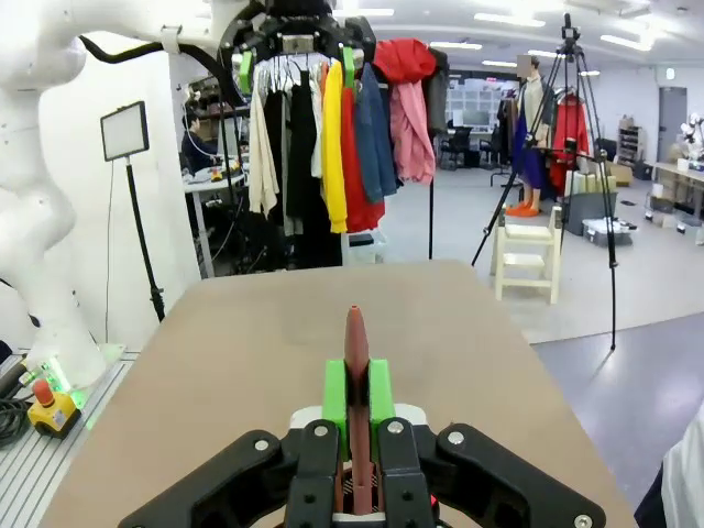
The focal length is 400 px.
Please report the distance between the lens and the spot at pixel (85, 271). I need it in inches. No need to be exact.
About 54 inches from the camera.
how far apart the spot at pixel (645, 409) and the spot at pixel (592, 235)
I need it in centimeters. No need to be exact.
Approximately 230 centimeters.
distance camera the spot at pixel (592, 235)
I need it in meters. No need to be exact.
Estimated at 3.30 meters.
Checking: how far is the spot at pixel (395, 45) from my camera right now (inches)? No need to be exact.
Around 62 inches.
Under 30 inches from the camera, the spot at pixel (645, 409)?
No.
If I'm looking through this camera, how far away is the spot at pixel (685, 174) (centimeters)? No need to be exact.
347 centimeters from the camera.
